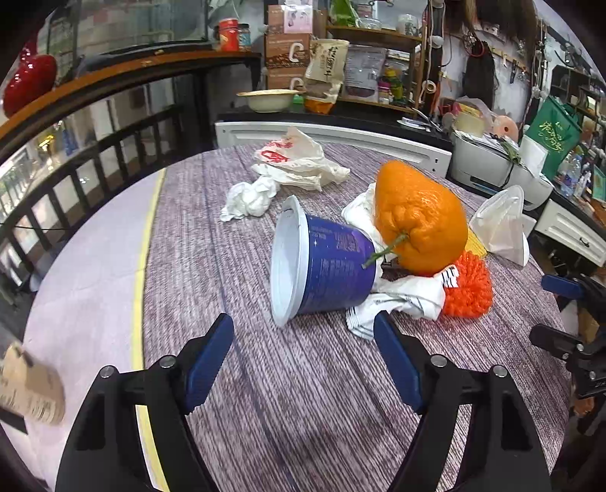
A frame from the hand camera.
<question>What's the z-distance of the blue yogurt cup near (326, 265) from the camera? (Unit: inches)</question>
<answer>5.5in</answer>
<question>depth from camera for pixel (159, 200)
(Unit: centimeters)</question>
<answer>32.0cm</answer>
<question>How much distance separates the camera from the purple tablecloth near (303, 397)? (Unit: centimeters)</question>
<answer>13.7cm</answer>
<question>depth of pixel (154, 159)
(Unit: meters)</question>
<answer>1.070m</answer>
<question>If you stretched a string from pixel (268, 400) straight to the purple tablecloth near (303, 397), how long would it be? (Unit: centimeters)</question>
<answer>2.4cm</answer>
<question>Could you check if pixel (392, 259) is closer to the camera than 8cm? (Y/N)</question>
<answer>N</answer>
